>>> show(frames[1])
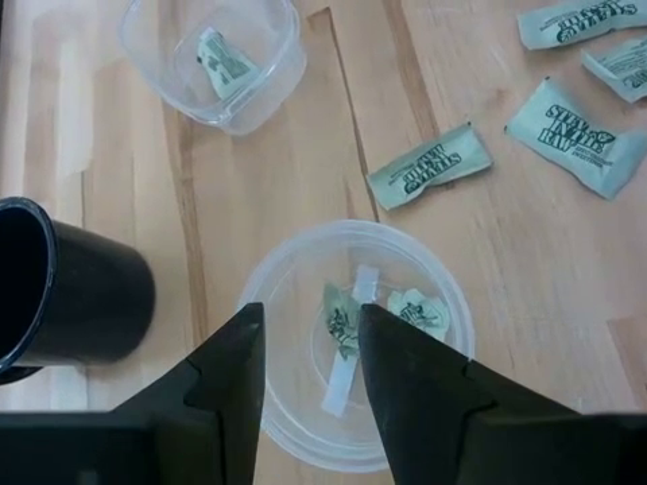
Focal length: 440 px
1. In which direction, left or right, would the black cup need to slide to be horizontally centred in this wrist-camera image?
right
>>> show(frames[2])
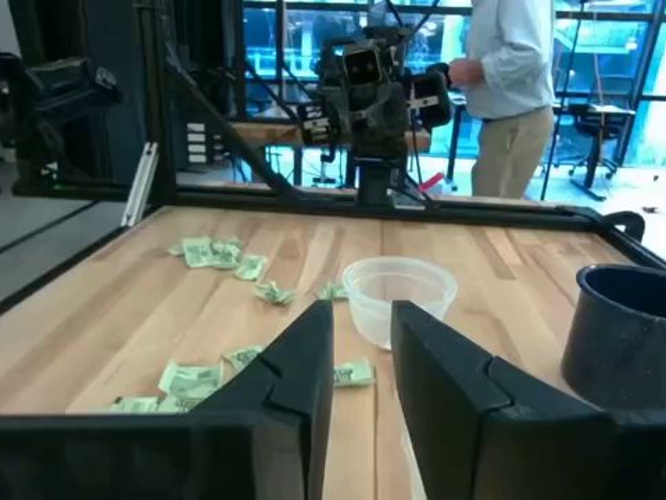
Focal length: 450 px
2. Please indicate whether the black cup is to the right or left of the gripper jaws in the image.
right
